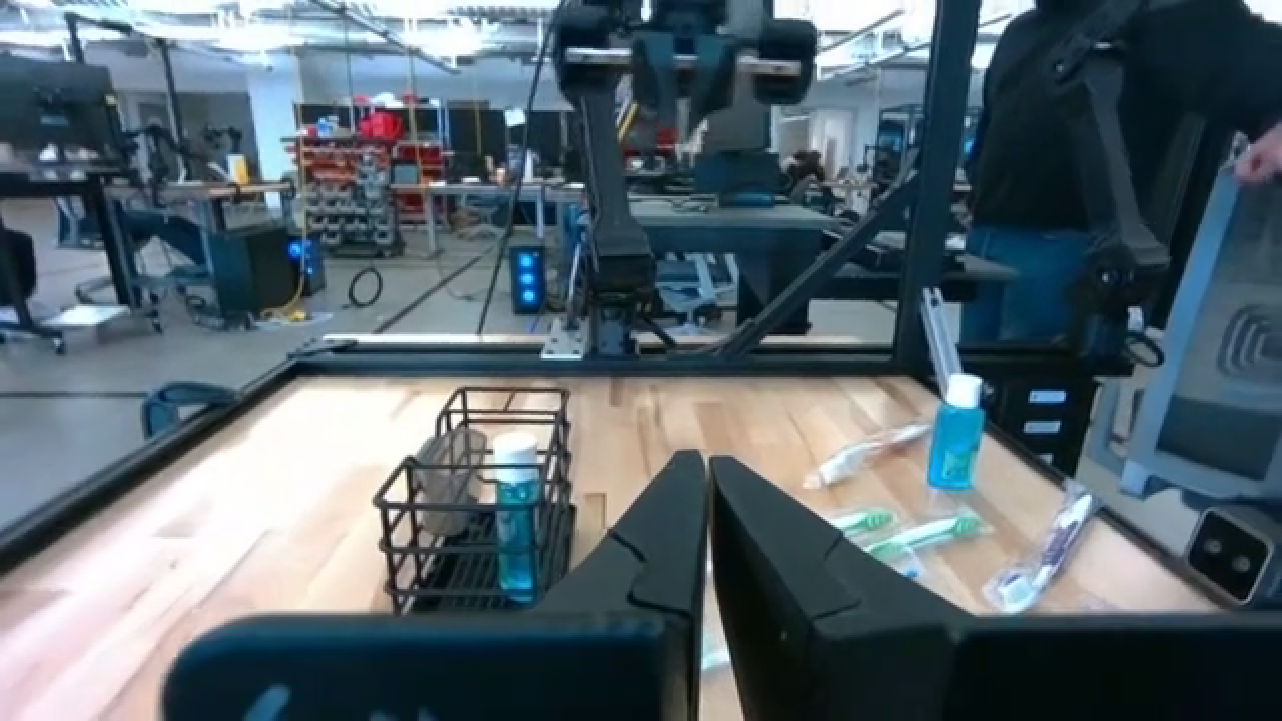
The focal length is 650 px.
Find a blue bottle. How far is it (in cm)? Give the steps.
Pixel: (958, 419)
Edges: (947, 491), (968, 375)
Size in the image = √((968 - 947)² + (491 - 375)²) = 118 px
True size ≈ 10.0 cm
Distance from the camera = focal length × true size / size in the image = 650 × 10.0 / 118 = 55.1 cm
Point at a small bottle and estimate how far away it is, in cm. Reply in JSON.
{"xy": [513, 447], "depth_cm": 36.3}
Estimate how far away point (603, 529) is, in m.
0.47
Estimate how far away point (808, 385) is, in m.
0.78
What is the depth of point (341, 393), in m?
0.72
